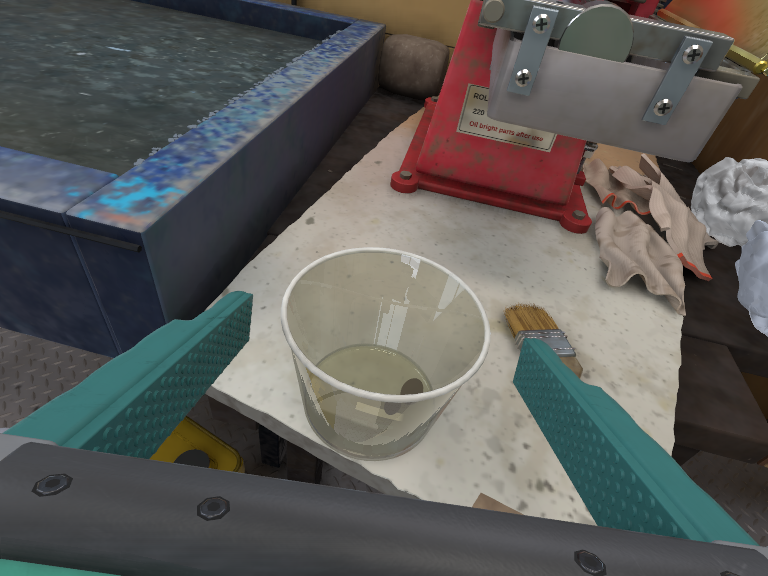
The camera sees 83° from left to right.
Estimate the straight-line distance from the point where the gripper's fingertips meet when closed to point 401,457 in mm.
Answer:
88

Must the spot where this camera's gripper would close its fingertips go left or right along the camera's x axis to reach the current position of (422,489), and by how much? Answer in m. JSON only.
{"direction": "right", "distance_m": 0.020}

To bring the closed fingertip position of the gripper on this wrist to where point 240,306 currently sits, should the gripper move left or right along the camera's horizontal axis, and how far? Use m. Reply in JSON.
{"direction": "left", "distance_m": 0.062}

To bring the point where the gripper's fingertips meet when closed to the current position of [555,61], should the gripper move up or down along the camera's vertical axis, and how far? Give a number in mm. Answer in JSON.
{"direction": "up", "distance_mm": 136}

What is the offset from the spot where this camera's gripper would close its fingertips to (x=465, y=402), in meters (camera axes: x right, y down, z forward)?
(0.053, 0.052, 0.081)

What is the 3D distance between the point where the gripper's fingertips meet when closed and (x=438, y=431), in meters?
0.10

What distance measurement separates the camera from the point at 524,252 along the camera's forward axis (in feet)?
1.42

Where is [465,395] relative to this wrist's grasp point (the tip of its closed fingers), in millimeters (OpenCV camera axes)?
(54, 48, 85)

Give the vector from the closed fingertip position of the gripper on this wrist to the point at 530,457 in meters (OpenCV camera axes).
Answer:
(0.089, 0.080, 0.058)

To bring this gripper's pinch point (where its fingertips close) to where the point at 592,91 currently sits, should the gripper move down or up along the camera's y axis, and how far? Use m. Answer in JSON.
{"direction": "up", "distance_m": 0.124}

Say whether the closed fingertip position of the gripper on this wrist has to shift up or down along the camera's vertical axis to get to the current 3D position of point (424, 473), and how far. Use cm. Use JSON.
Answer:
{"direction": "down", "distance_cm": 8.2}

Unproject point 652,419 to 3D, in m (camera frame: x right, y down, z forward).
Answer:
(0.186, 0.091, 0.299)

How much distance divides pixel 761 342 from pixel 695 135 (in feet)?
0.98

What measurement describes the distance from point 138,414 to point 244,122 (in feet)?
1.07

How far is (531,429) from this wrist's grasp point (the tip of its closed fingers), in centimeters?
13.7

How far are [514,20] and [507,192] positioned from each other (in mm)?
298

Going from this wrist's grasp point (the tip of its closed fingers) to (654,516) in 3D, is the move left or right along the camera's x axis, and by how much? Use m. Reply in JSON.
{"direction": "right", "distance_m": 0.063}

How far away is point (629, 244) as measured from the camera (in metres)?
0.45

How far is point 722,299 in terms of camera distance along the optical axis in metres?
0.45

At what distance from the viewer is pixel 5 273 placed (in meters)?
0.30
